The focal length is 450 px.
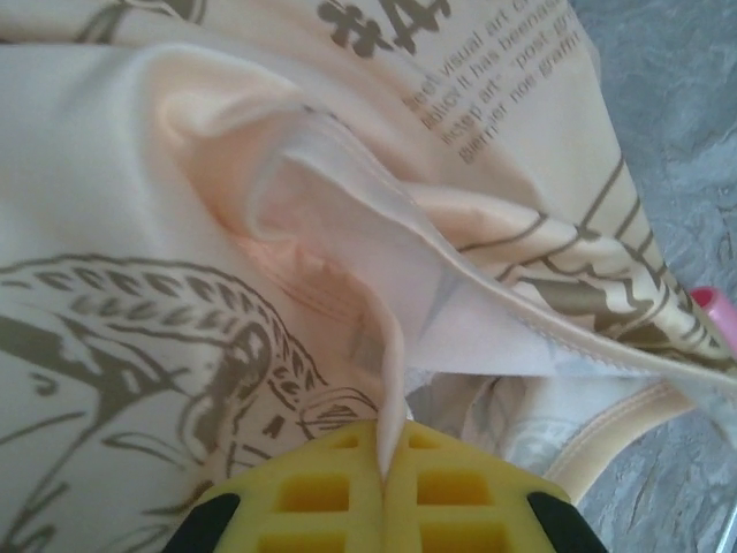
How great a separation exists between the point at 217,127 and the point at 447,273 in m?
0.057

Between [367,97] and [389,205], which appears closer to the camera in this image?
[389,205]

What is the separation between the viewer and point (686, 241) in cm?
23.2

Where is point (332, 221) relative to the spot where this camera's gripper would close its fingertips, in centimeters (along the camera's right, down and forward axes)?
(-1.0, -4.7, 0.2)

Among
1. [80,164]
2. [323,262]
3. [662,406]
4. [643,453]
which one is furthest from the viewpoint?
[643,453]

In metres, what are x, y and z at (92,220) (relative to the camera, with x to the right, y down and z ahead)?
(-0.053, -0.011, 0.085)

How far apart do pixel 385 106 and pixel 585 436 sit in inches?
4.21

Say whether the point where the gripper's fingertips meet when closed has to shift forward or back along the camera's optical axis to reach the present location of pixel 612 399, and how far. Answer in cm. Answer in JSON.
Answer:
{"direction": "forward", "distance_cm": 3.3}

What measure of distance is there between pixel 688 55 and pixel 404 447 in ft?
0.873

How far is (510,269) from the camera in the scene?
11.1 centimetres

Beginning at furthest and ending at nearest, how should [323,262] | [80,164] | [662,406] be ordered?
[662,406] > [323,262] > [80,164]

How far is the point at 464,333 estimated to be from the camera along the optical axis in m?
0.103

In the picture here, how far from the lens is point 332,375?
113 millimetres

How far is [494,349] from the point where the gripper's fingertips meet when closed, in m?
0.035

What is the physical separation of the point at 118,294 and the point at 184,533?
0.049 m

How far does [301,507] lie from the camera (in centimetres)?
6.9

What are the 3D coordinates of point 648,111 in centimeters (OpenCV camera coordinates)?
(13.7, -8.3, 22.2)

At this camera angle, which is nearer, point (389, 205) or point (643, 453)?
point (389, 205)

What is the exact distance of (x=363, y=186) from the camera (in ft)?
0.295

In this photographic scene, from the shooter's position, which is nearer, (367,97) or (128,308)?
(128,308)

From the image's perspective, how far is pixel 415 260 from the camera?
9.6cm

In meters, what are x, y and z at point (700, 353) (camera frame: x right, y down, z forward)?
(0.084, 0.020, 0.115)

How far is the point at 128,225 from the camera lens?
0.086m

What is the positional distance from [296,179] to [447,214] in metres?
0.037

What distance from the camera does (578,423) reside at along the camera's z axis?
12.7 cm

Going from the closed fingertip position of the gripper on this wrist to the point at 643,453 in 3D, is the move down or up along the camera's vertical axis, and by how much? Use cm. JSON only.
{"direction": "down", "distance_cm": 5.1}

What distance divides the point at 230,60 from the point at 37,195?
1.80 inches
